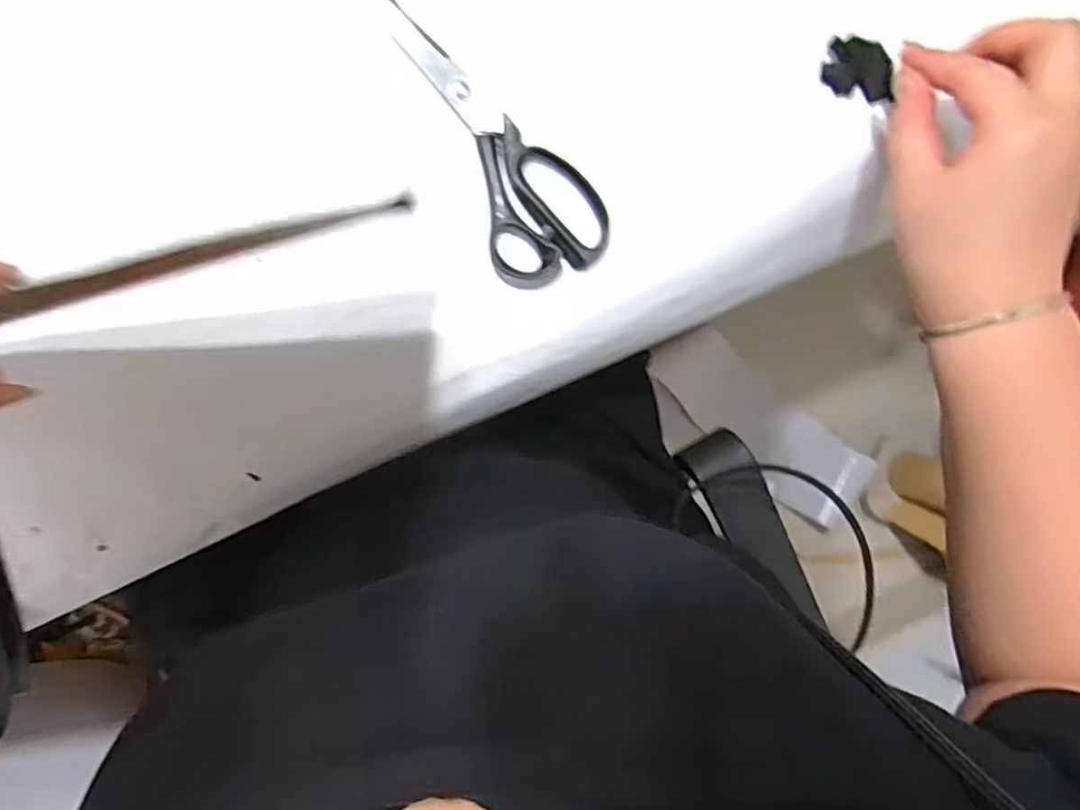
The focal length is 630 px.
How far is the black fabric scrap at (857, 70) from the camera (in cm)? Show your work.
Endpoints: (820, 70), (894, 70)
Real span ≈ 4.4 cm
Span in the image = 894 - 820 = 74 px
Depth = focal length × real span / span in the image = 630 × 4.4 / 74 = 37.5 cm
